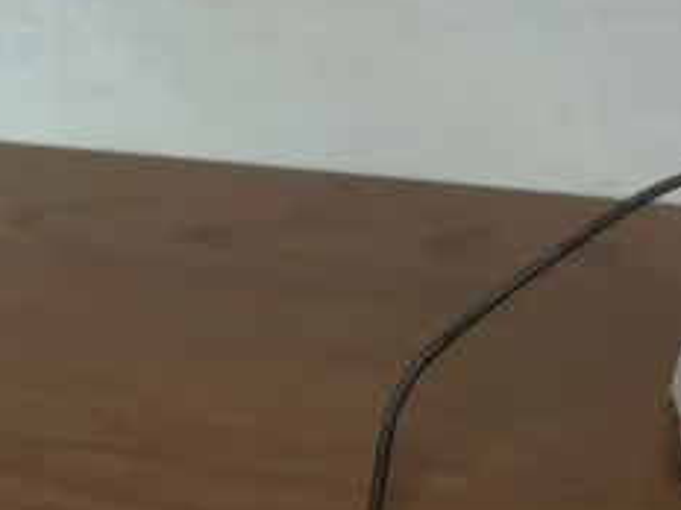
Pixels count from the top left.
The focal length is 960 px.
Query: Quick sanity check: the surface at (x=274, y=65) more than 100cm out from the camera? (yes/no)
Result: no
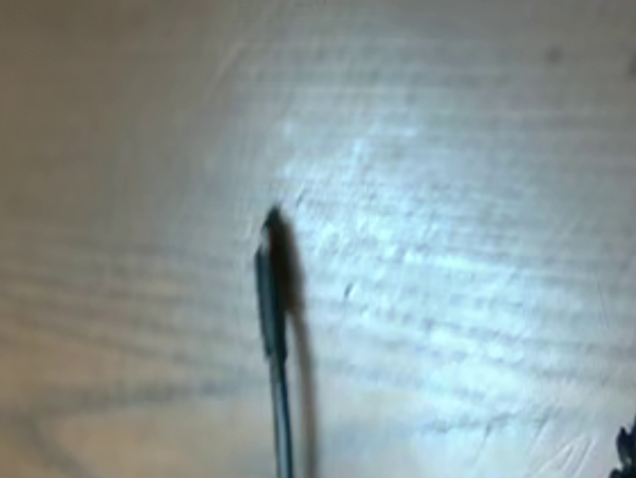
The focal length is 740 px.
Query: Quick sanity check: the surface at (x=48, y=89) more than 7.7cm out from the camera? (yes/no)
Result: yes
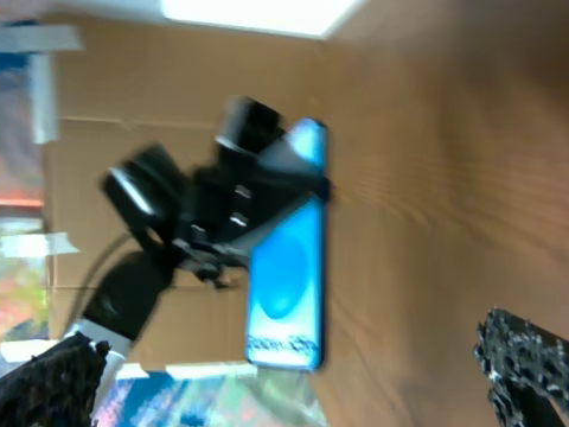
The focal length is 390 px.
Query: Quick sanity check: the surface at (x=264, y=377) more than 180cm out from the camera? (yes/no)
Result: no
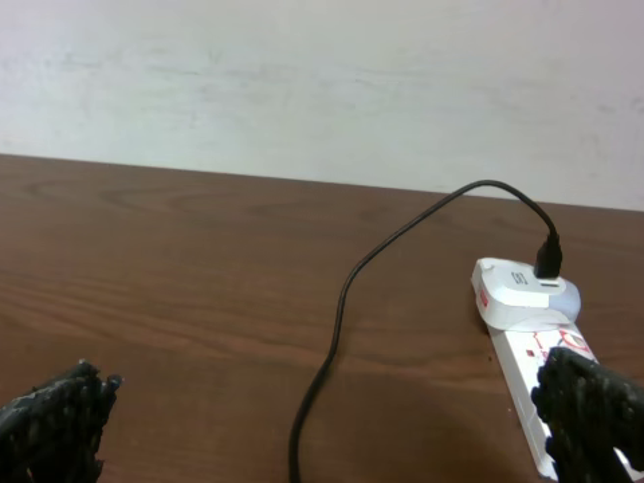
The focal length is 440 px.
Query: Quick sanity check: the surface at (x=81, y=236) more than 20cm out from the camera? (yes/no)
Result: yes
